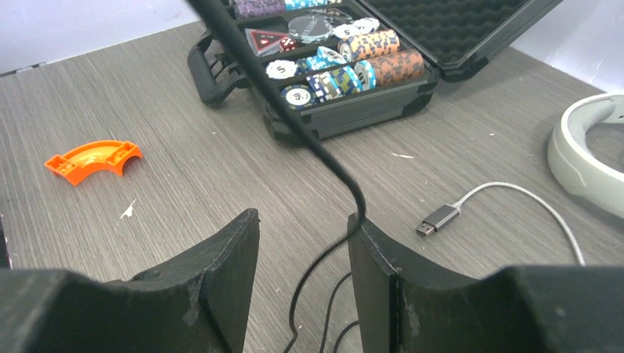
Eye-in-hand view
Vector, fingertips to the USB plug, camera axes x right, y down, z forward, centimetres.
(13.6, 1.3, 15.3)

where is the white padded headset relative to the camera? answer as x, y, z in centimetres, using x right, y down, z forward.
(26.4, 0.0, 29.5)

